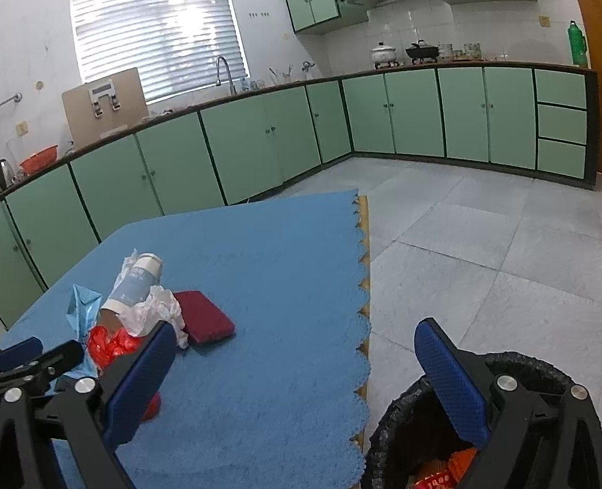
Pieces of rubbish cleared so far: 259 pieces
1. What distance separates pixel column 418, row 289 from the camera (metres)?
0.946 meters.
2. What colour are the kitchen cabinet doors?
Light green
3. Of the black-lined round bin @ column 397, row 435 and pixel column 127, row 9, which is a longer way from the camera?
Pixel column 127, row 9.
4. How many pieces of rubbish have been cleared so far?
259 pieces
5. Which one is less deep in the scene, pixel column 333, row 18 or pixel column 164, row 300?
Pixel column 164, row 300.
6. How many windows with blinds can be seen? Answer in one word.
One
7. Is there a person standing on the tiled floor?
No, nobody is standing on the tiled floor.
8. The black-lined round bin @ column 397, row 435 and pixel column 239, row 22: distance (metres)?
2.871 meters.
